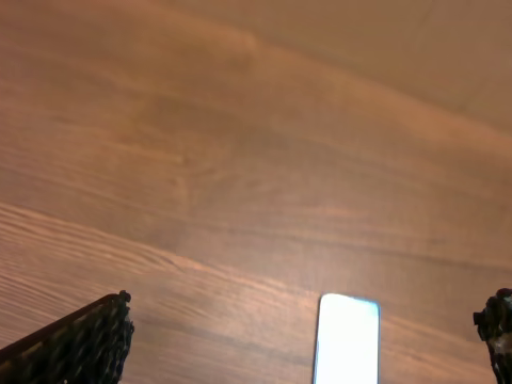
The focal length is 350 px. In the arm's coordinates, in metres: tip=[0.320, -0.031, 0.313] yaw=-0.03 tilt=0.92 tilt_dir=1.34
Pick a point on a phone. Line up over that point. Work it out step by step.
Phone: pixel (346, 358)
Spot straight below the gripper: (219, 342)
Gap right in the picture ≈ 0.145 m
Gap up in the picture ≈ -0.016 m
Picture right, in the arm's axes = (cos(yaw), sin(yaw)) = (cos(-0.03), sin(-0.03)) = (1.000, -0.030)
Picture up, in the arm's axes = (-sin(yaw), cos(yaw)) = (0.030, 1.000)
Move = gap right × picture right + gap up × picture up = 0.145 × (1.000, -0.030) + (-0.016) × (0.030, 1.000) = (0.145, -0.020) m
Target = tip + move = (0.320, -0.031) + (0.145, -0.020) = (0.465, -0.051) m
Distance to move = √(0.145² + (-0.020)²) = 0.146 m
Lined up already (within 0.02 m)? 0.146 ≥ 0.02, so no
